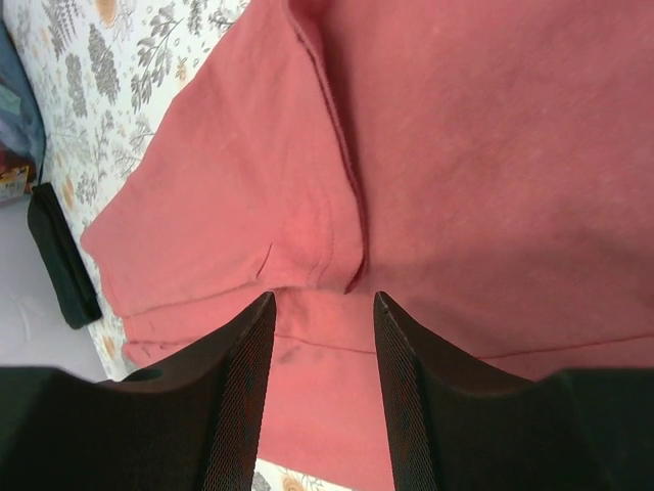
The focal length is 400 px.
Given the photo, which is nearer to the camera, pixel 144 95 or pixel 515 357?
pixel 515 357

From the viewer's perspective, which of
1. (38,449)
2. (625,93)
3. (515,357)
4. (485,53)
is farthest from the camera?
(515,357)

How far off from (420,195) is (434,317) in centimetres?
4.9

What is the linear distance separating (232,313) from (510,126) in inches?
8.76

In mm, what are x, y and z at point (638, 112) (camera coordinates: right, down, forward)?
(77, -34, 99)

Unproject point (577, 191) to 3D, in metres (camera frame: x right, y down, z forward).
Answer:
(0.071, -0.017, 0.113)

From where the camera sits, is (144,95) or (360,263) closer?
(360,263)

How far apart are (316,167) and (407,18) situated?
6.6 cm

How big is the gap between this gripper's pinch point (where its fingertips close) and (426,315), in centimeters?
4.4

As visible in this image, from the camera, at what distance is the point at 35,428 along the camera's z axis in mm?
33

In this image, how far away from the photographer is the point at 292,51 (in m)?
0.16

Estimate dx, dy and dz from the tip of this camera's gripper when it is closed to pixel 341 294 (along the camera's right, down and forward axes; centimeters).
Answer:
(0.8, 0.2, 4.6)

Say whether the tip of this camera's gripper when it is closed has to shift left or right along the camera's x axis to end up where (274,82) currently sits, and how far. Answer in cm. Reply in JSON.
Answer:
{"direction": "left", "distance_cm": 2.2}

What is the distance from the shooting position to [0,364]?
0.71 meters

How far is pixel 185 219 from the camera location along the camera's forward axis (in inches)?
11.43

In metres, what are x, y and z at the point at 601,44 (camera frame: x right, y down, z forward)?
(0.069, -0.052, 0.100)

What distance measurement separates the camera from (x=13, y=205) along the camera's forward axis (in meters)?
0.76

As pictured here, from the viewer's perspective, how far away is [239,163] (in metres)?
0.21

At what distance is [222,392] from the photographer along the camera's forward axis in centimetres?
7.6

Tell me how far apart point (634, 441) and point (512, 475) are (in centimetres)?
1.8

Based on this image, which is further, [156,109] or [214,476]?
[156,109]

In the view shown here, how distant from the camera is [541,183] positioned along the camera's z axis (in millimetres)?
120

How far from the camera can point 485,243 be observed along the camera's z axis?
0.14 meters

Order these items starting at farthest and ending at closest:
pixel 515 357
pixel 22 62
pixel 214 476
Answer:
pixel 22 62 > pixel 515 357 > pixel 214 476

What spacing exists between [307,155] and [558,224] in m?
0.10

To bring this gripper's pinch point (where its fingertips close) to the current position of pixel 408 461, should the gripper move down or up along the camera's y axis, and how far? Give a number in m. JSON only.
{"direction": "down", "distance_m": 0.026}

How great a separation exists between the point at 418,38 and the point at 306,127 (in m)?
0.06
